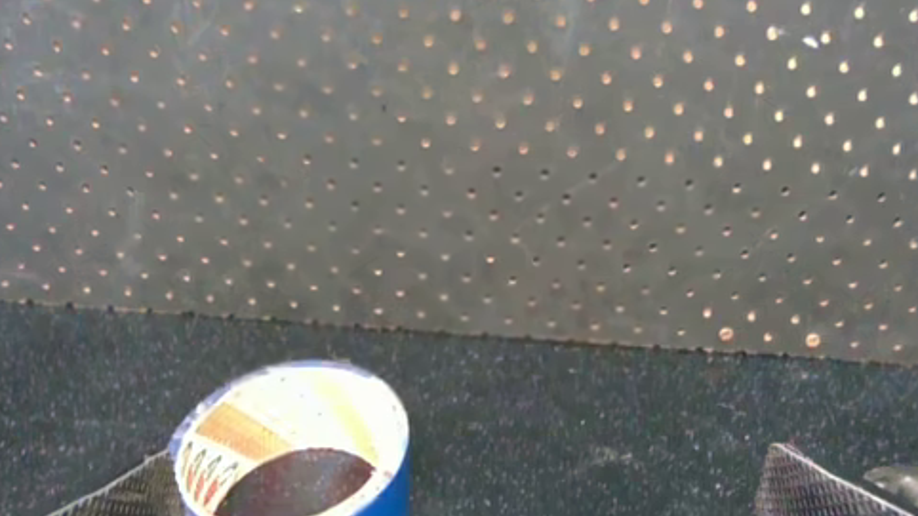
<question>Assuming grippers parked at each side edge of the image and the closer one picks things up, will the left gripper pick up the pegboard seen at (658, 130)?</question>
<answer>No.</answer>
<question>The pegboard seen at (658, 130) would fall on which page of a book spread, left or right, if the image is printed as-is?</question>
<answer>Right.</answer>
